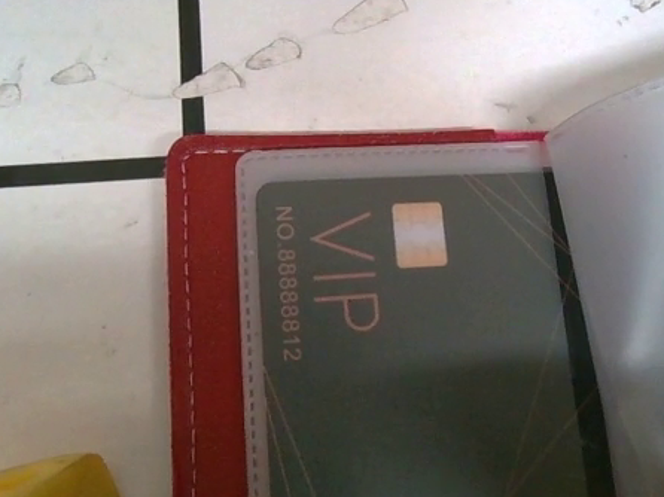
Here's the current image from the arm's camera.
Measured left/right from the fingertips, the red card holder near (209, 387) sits 0.029m left.
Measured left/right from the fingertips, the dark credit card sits 0.004m right.
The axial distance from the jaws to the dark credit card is 0.005m.
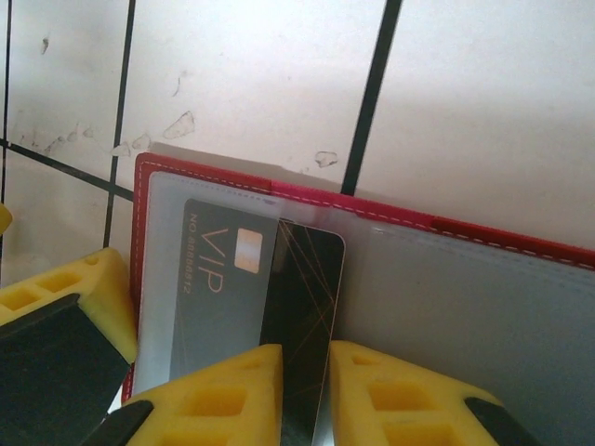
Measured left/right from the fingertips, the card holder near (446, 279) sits 0.031m right.
